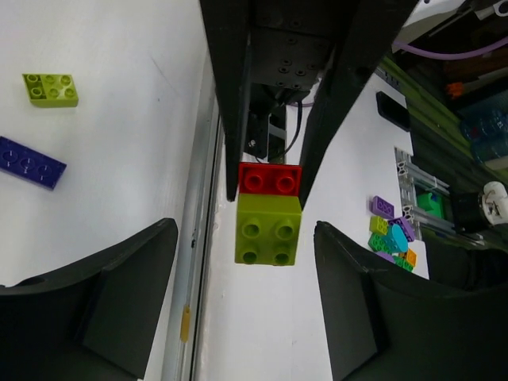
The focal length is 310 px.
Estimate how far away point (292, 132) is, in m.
0.588
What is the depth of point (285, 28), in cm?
14.9
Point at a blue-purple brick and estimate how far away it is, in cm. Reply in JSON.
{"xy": [31, 161], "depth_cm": 32.0}
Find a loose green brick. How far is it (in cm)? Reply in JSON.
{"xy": [50, 88], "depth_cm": 33.7}
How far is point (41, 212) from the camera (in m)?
0.320
